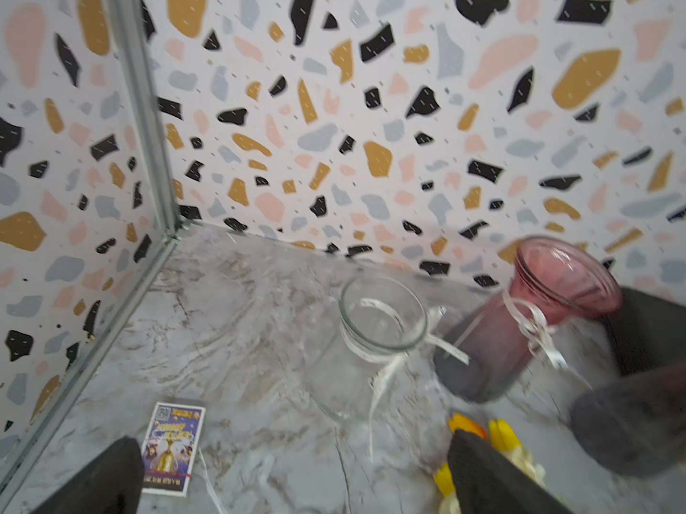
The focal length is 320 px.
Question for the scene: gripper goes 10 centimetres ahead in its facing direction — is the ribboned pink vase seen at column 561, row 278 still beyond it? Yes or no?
Yes

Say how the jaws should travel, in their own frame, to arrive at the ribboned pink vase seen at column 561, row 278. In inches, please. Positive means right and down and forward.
(11.1, 2.9, 9.4)

